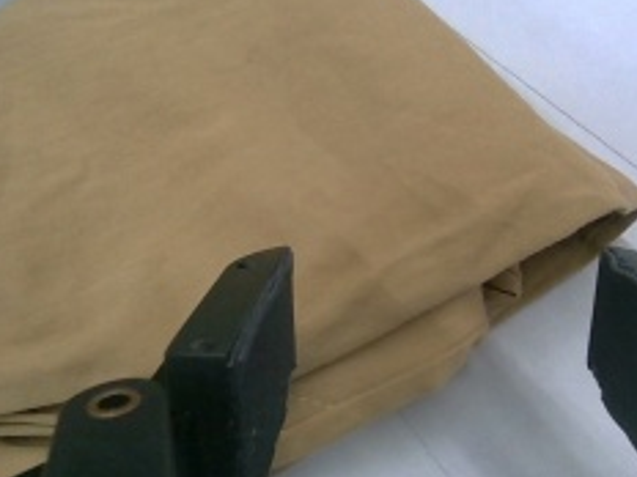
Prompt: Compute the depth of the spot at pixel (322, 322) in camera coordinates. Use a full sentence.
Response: The z-distance from the camera to the spot at pixel (322, 322) is 12.9 cm.

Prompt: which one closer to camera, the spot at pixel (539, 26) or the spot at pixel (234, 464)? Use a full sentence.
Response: Looking at the spot at pixel (539, 26) and the spot at pixel (234, 464), the camera sits closer to the spot at pixel (234, 464).

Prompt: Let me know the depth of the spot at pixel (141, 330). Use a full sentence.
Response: The estimated depth of the spot at pixel (141, 330) from the camera is 15.6 cm.

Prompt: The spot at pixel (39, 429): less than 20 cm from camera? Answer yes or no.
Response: Yes.

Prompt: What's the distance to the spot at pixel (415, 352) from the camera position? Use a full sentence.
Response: In this image, the depth of the spot at pixel (415, 352) is roughly 13.4 cm.

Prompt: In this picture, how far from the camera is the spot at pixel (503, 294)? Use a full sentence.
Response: Relative to the camera, the spot at pixel (503, 294) sits at a depth of 14.6 cm.

